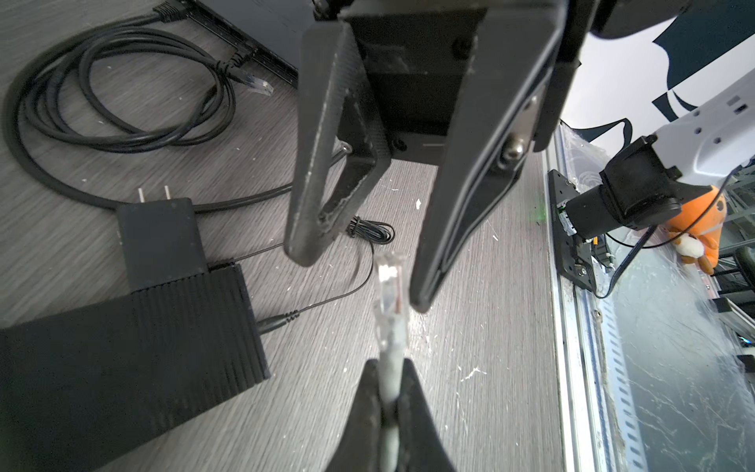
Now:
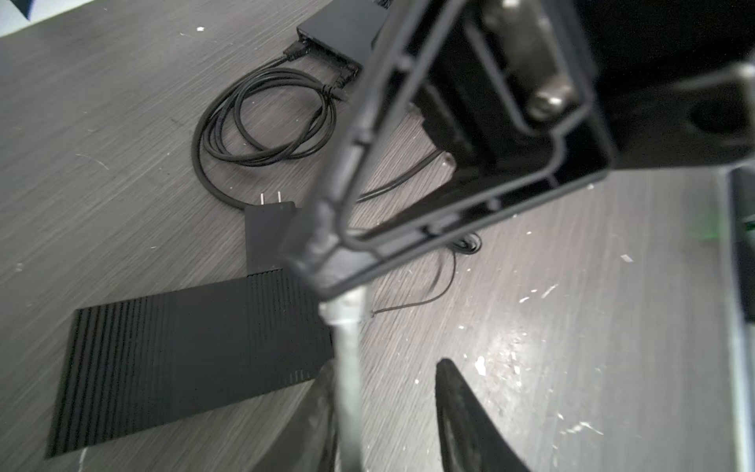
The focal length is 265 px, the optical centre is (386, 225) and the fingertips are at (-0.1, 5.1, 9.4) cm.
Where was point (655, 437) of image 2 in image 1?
[516, 366]
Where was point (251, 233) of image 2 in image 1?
[131, 239]
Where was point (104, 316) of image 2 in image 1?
out of view
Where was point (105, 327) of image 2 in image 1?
out of view
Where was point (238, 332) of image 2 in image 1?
[124, 366]
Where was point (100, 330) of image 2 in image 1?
out of view
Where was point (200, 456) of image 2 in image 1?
out of view
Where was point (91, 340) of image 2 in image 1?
out of view
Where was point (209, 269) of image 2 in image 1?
[58, 292]
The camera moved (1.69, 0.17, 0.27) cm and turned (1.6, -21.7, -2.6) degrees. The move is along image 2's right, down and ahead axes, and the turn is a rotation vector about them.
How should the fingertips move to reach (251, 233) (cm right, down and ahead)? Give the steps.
Match in image 1: (131, 239)
Lens distortion: small
Without the rotation = (131, 239) rotated by (-1.6, 21.7, 2.6) degrees = (277, 236)
Disparity in x = 277 - 251 = 26 px
Pixels from centre = 277 - 386 = -109 px
Depth = (focal length × move right - pixels from centre × move ahead) / disparity = (265 × 1.69 - (-109) × 0.27) / 26 = (447.85 - (-29.43)) / 26 = 477.28 / 26 = 18.4 cm
Right of the camera = (x - centre x) × depth / focal length = (251 - 386) × 18.4 / 265 = -9.4 cm
Down from the camera = (y - centre y) × depth / focal length = (233 - 225) × 18.4 / 265 = 0.6 cm
Offset = (right, down, depth) - fingertips = (-9.4, 0.6, 18.4) - (-0.1, 5.1, 9.4) = (-9.3, -4.5, 9.0) cm
If I closed now, would that point be between the fingertips? no
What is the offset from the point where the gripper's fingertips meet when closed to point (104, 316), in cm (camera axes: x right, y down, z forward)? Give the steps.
Match in image 1: out of view, so can't triangulate
Depth ≈ 14.9 cm
Right of the camera ≈ -16.0 cm
Down from the camera ≈ 4.8 cm
Offset = (right, down, depth) - fingertips = (-16.0, 4.8, 14.9) - (-0.1, 5.1, 9.4) = (-15.9, -0.3, 5.5) cm
If I closed now, would that point be between the fingertips? no
